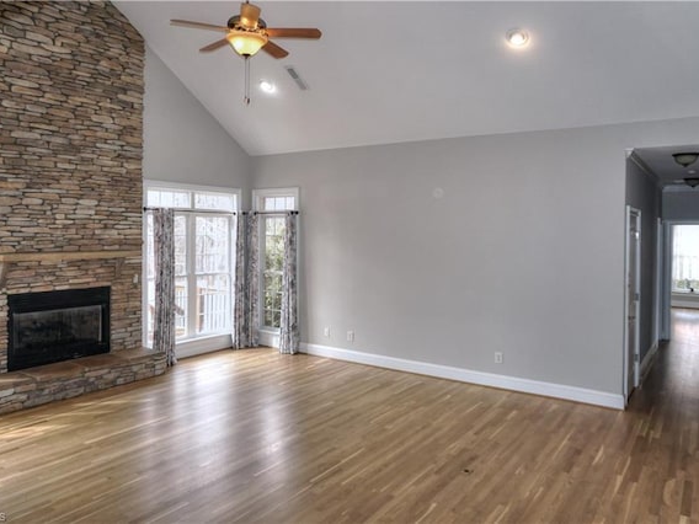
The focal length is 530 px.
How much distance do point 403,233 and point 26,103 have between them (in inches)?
177

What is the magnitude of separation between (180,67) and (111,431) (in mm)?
4658

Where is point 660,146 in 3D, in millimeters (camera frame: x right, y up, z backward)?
(3074, 1138, -5292)

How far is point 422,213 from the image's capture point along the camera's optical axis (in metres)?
6.73

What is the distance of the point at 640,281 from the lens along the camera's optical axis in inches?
264

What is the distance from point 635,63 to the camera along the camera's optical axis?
4629 millimetres

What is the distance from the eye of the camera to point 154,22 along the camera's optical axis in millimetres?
6349

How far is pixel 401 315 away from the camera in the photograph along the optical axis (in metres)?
6.95

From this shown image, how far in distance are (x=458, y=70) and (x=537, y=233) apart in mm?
1950

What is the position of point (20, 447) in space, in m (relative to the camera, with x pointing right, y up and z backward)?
(-2.70, -1.52, -4.36)

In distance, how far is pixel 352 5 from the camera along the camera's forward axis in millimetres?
4993

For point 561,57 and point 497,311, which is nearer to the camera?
point 561,57

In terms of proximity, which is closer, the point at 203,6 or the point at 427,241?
the point at 203,6

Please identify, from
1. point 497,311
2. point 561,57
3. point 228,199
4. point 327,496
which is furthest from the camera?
point 228,199

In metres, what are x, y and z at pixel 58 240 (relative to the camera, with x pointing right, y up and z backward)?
(-3.26, 0.24, -5.95)

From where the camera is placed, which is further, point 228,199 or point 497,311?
point 228,199

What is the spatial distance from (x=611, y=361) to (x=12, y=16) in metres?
7.11

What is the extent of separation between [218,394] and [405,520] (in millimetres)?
3143

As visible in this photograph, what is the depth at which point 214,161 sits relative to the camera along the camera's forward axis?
25.7 ft

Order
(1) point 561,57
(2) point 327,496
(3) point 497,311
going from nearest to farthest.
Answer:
(2) point 327,496
(1) point 561,57
(3) point 497,311

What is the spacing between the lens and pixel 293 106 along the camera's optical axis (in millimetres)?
6934

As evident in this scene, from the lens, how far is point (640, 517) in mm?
3354

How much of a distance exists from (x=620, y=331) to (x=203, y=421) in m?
4.24
